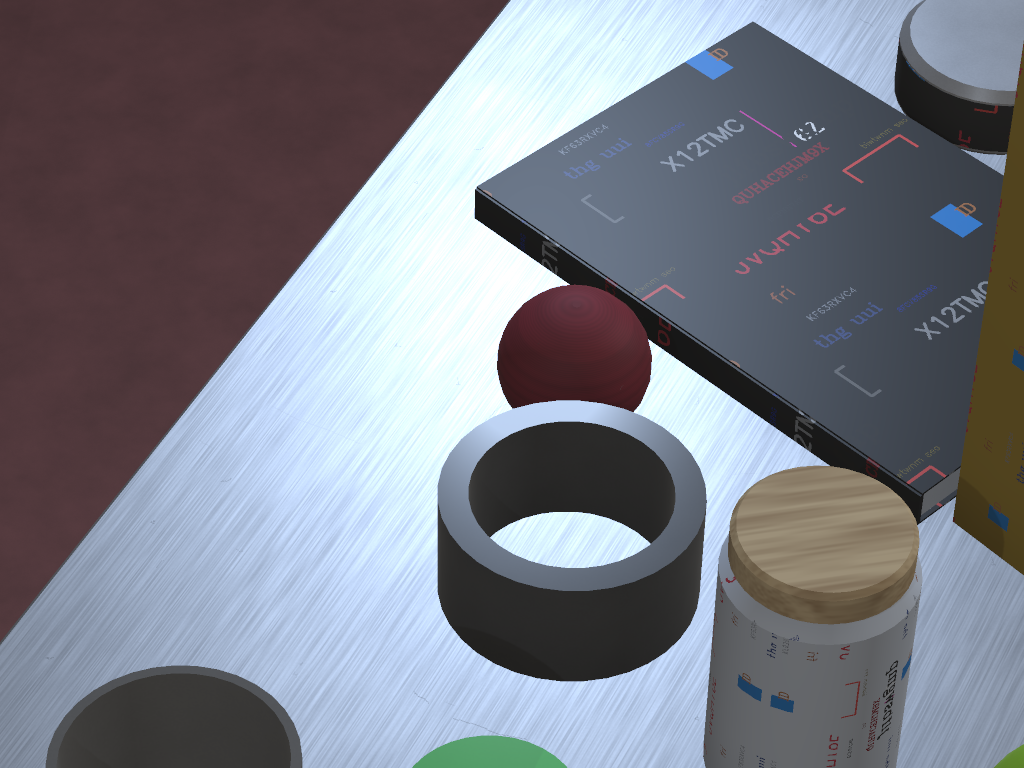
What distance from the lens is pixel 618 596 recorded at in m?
1.23

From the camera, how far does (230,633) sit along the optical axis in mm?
1267

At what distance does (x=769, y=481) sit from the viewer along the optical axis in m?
1.16

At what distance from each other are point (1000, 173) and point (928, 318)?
0.398 feet

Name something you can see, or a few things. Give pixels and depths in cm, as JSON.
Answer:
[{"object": "jar", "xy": [813, 624], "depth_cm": 113.0}, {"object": "ball", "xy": [574, 350], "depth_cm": 130.3}]

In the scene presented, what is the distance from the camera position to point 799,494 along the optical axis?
1.15 m

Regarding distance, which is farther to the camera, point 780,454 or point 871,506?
point 780,454

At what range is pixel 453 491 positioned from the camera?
4.116 feet

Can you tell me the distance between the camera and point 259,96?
3.01 meters

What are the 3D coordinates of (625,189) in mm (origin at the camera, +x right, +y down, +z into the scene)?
(47, -81, 1430)

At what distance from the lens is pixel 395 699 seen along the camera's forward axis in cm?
124.4

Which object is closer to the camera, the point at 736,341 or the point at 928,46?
the point at 736,341

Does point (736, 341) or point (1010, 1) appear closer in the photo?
point (736, 341)

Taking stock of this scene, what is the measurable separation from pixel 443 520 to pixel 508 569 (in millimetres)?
34

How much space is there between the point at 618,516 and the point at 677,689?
0.287ft

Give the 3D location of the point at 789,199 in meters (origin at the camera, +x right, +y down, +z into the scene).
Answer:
(0.116, -0.077, 1.427)

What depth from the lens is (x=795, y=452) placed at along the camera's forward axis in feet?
4.40

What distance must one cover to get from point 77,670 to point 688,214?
33.5cm
